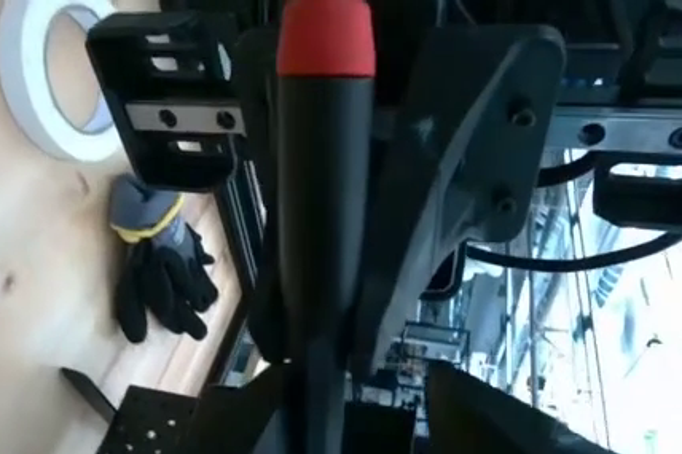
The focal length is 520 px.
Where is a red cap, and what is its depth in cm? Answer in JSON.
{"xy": [324, 37], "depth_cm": 7.0}
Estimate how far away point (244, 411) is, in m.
0.078
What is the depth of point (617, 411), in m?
3.104
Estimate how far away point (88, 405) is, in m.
0.417
